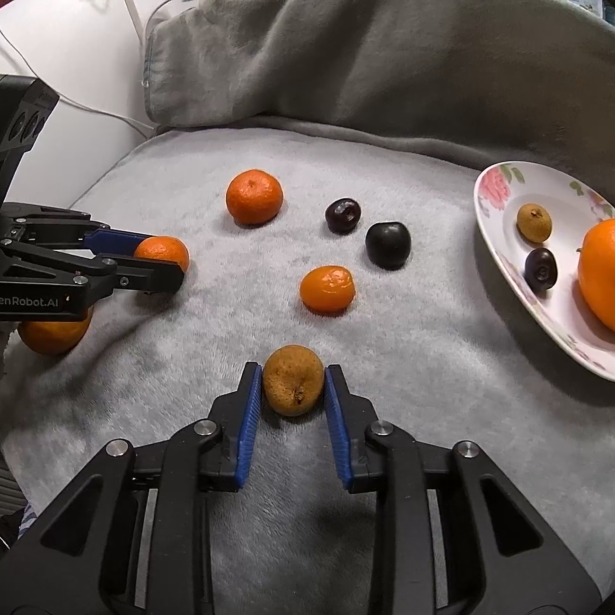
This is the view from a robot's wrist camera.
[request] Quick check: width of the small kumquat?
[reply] 2.8 cm
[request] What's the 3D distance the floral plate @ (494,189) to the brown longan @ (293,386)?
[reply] 17.6 cm
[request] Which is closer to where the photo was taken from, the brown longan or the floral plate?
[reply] the brown longan
